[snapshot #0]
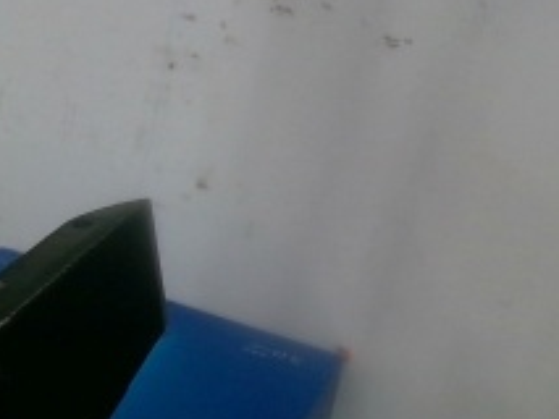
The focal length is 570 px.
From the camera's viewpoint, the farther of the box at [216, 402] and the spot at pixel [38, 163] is the spot at pixel [38, 163].
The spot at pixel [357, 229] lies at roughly 13 in from the camera.
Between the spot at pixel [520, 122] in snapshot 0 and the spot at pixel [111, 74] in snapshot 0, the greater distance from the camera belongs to the spot at pixel [111, 74] in snapshot 0.
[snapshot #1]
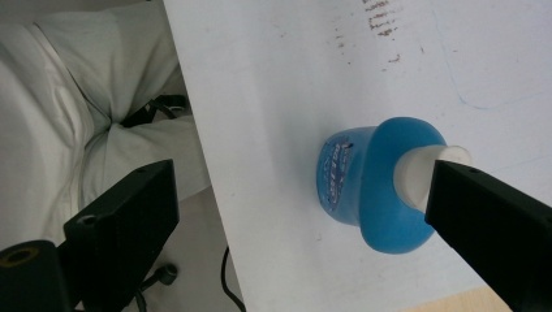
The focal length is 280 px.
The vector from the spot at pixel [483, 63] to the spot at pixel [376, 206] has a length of 11 in.
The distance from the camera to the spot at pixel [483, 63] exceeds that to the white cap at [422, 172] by 8 in.
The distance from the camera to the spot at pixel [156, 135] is 18 in.
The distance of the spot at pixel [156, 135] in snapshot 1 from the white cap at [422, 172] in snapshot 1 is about 17 in.
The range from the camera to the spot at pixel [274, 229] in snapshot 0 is 14 in.
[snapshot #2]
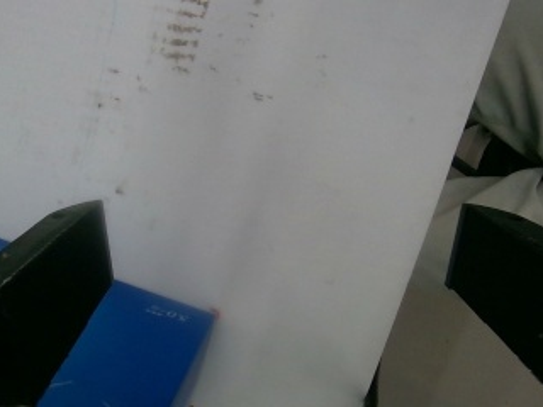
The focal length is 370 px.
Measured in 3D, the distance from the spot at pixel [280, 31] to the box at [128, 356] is 10 in.
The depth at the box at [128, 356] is 9 in.
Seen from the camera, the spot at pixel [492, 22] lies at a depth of 11 in.
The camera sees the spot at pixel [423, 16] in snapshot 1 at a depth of 13 in.
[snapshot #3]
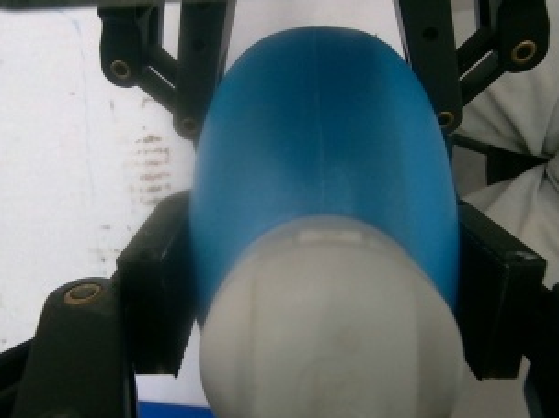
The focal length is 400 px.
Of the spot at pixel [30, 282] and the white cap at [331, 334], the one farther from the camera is the spot at pixel [30, 282].
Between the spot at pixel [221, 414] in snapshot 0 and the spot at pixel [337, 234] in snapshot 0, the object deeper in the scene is the spot at pixel [337, 234] in snapshot 0.
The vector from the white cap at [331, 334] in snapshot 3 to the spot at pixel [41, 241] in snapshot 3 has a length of 16 in.
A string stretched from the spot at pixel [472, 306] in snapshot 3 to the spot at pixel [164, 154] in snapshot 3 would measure 12 in.
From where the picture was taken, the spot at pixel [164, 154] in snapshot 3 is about 14 in away.
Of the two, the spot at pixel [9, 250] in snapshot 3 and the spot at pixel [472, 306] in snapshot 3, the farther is the spot at pixel [9, 250] in snapshot 3.
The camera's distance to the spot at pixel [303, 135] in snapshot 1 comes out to 13 in.
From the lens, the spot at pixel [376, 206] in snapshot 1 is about 6 in away.
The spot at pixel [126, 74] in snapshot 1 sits 18 in from the camera.
